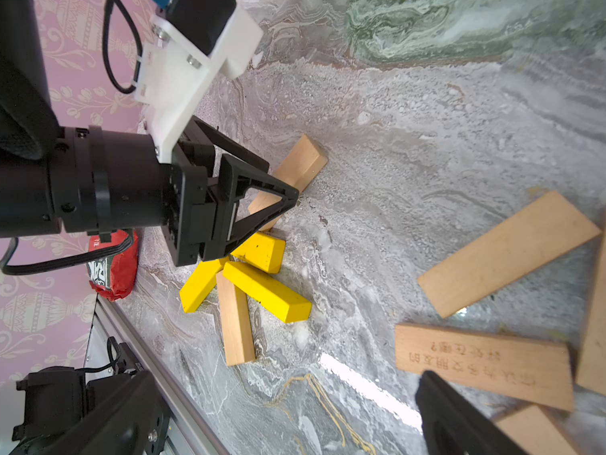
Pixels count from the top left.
How wide should I open the fingers to get around the wooden block?

3 cm

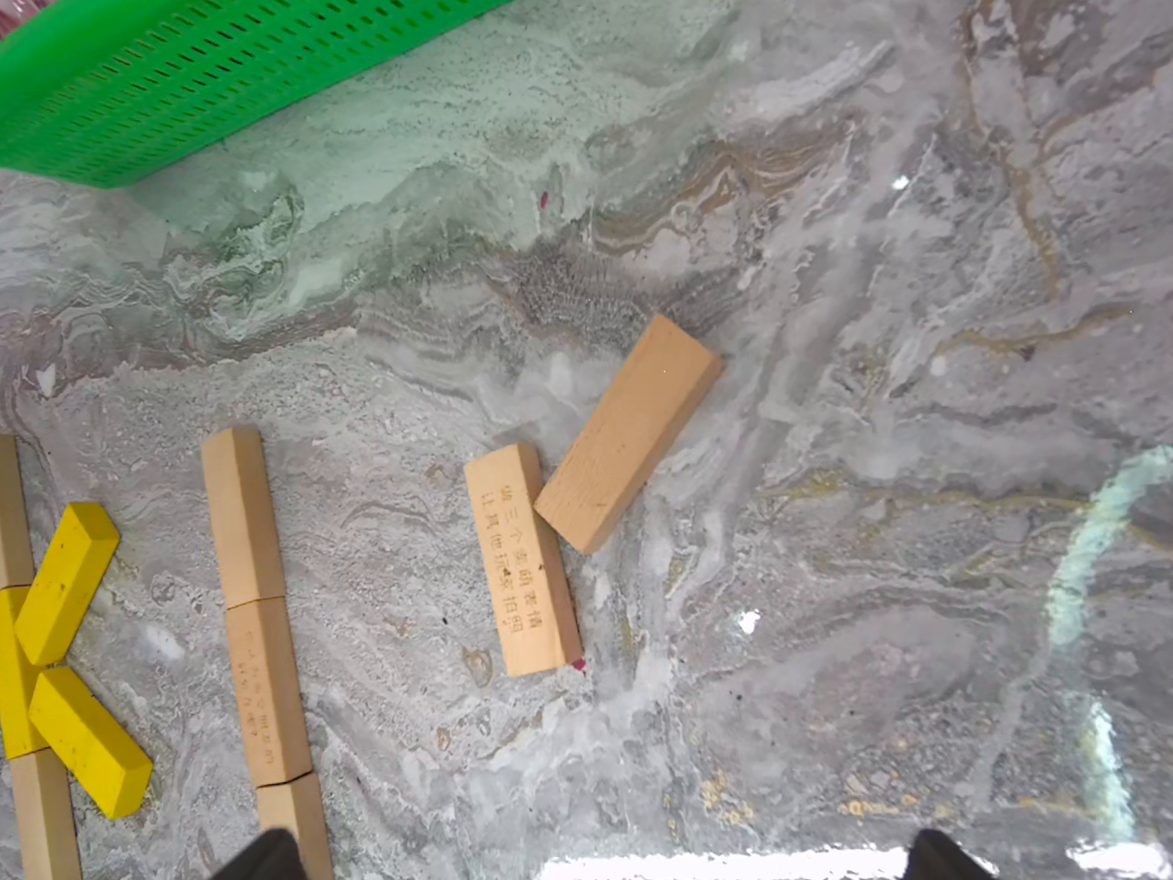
How wide should I open the fingers to get around the plain bar at x=628, y=434?

3 cm

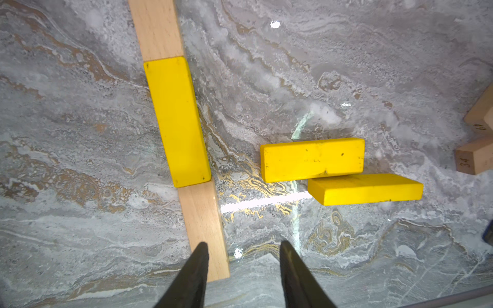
How wide should I open the fingers to get around the yellow bar at x=178, y=122?

3 cm

